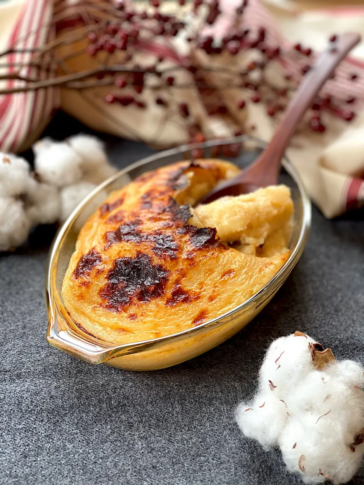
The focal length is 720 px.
**What does the oval glass baking dish measure across (metres)? Just the number.**
0.124

**Tell me the distance between the oval glass baking dish at (187, 337) and the cotton boll at (286, 364). Report lengths in metres. Just the number.**
0.059

